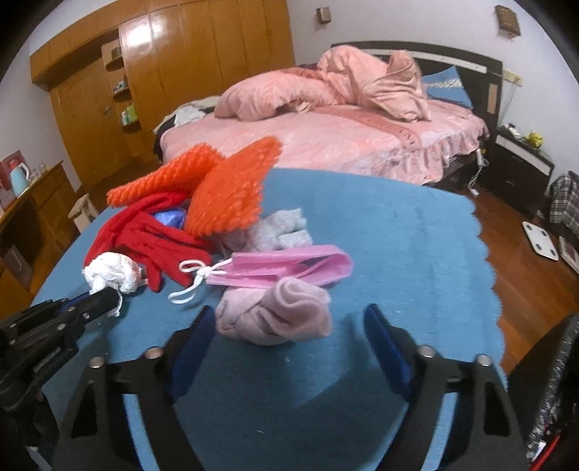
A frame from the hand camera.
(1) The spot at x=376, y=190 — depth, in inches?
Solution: about 9.5 inches
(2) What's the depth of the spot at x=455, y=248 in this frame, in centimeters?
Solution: about 16.8 centimeters
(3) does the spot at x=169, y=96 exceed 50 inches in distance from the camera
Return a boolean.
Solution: true
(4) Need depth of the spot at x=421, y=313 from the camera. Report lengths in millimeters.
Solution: about 131 millimeters
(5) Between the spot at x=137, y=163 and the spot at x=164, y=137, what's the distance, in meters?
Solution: about 1.987 meters
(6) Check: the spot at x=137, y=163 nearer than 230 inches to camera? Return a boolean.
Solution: true
